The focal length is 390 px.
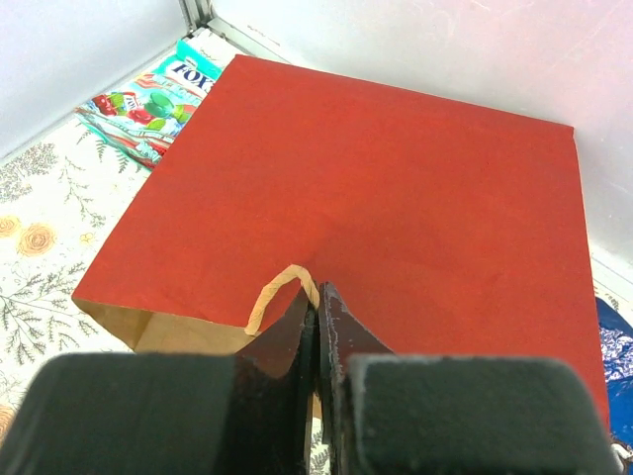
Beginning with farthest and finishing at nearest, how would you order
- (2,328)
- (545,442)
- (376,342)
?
(2,328)
(376,342)
(545,442)

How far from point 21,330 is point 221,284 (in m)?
0.281

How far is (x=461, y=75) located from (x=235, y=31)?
34.7cm

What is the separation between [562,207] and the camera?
24.8 cm

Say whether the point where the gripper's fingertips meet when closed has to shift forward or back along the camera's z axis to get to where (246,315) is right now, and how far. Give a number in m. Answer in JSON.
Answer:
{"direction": "forward", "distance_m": 0.053}

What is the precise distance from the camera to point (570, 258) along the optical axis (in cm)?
22.9

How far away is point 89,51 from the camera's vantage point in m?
0.498

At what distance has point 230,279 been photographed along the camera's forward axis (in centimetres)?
21.4

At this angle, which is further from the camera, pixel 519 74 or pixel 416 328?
pixel 519 74

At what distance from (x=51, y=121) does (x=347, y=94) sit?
43.2 centimetres

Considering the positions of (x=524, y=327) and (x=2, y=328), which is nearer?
(x=524, y=327)

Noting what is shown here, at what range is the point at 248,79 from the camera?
31.2cm

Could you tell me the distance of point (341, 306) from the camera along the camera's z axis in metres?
0.113

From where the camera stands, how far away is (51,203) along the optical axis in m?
0.420

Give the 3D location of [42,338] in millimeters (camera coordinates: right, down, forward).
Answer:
(-262, 91, 360)

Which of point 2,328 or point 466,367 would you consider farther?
point 2,328

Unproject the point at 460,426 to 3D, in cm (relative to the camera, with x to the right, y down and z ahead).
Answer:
(1.1, 1.5, 3.0)

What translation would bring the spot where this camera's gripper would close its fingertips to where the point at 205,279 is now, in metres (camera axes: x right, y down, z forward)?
(-0.063, 0.002, 0.065)

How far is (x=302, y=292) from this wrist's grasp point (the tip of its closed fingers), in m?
0.023

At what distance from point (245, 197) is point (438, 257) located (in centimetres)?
12.3

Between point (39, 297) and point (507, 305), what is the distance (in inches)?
16.32

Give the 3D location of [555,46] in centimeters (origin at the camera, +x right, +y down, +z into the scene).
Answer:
(18.1, -15.1, 29.5)

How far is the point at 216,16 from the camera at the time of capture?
573mm

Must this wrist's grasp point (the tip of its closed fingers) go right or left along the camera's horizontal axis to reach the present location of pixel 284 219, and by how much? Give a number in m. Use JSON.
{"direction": "left", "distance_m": 0.021}

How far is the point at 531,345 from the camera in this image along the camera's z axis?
199 millimetres

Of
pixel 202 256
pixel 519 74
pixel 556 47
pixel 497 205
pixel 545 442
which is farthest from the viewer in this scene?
pixel 519 74

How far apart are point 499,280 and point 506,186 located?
71 millimetres
